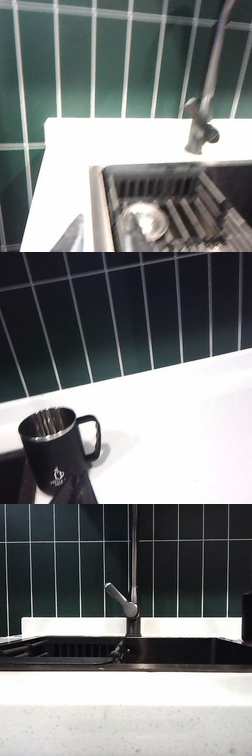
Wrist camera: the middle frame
the mug at pixel (54,443) distance from fingertips (centimeters):
24.7
